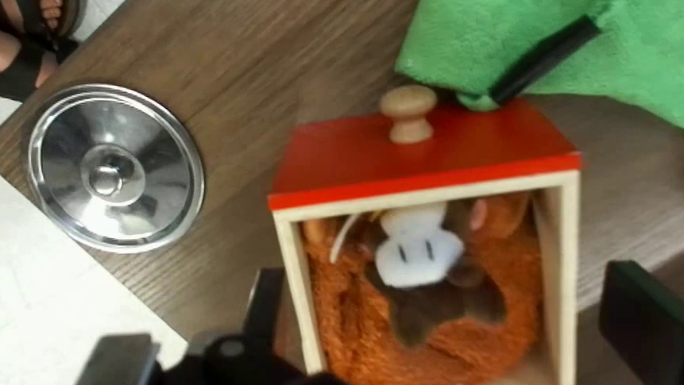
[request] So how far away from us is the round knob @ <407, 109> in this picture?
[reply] ~23.9 cm
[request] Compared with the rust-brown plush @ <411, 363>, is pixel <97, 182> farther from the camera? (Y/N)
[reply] Y
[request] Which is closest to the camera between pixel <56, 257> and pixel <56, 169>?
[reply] Pixel <56, 169>
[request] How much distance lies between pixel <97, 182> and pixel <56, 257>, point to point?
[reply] ~96.7 cm
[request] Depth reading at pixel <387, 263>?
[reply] ~21.9 cm
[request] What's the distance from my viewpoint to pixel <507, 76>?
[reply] ~25.6 cm
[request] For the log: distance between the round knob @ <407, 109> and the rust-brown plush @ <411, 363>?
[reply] ~11.0 cm
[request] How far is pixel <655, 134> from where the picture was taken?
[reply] ~29.1 cm
